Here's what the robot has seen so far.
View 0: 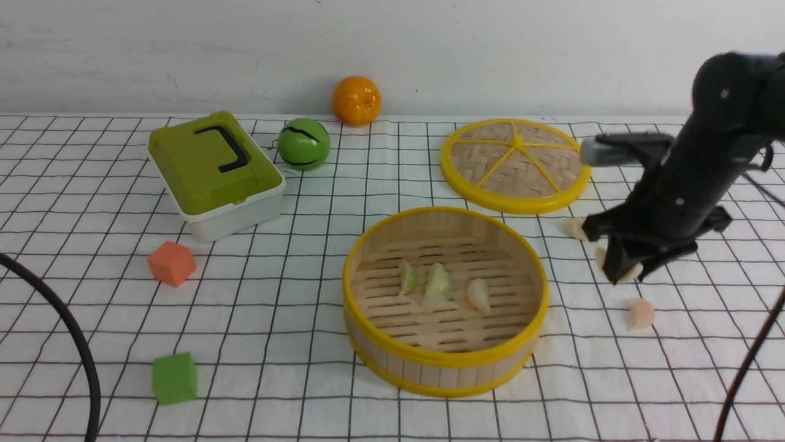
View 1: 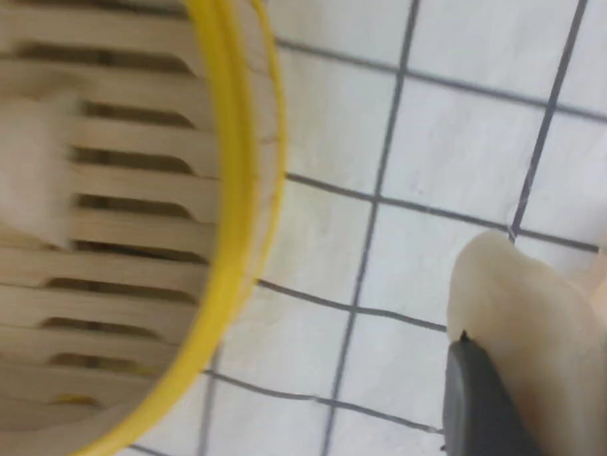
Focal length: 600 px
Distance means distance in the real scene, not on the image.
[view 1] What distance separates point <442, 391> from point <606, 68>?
Roughly 120mm in a straight line.
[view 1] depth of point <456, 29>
I'd estimate 180mm.
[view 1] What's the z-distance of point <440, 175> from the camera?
About 196mm from the camera.
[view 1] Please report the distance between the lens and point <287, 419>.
Somewhere near 229mm.
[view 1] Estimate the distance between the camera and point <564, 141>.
Depth: 188mm.
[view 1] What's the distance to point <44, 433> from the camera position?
Estimated at 203mm.
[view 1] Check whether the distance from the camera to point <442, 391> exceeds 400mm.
nope
